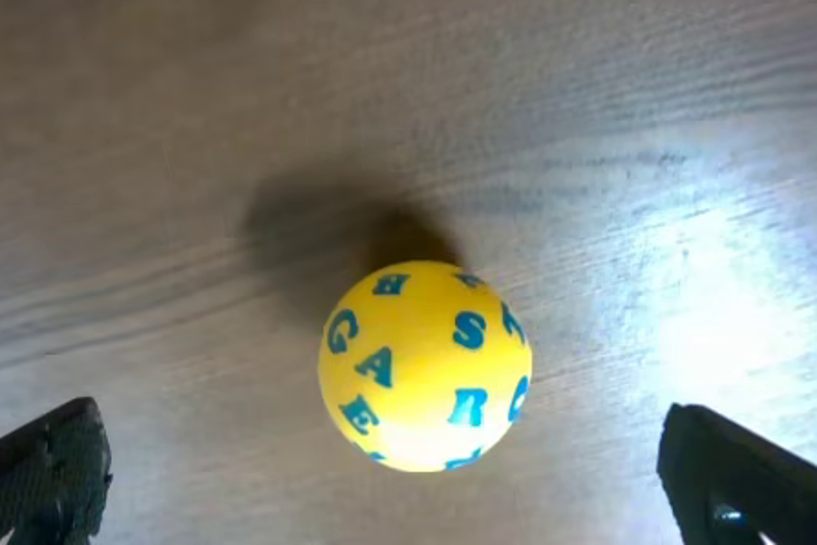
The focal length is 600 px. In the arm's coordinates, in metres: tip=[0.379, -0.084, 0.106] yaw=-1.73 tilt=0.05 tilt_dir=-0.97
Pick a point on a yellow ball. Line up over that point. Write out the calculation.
Yellow ball: at (423, 346)
Going straight down, the gripper lands at: (381, 184)
Offset right in the image ~ 0.010 m
Offset up in the image ~ -0.027 m
Image right, in the arm's axes = (cos(yaw), sin(yaw)) = (cos(-1.73), sin(-1.73)) = (-0.159, -0.987)
Image up, in the arm's axes = (-sin(yaw), cos(yaw)) = (0.987, -0.159)
Move = offset right * image right + offset up * image up = 0.010 * (-0.159, -0.987) + (-0.027) * (0.987, -0.159) = (-0.028, -0.006) m
Goal = tip + move = (0.379, -0.084) + (-0.028, -0.006) = (0.351, -0.090) m
Distance to move = sqrt((-0.028)**2 + (-0.006)**2) = 0.029 m
Already lined up (within 0.02 m)? 0.029 >= 0.02, so no
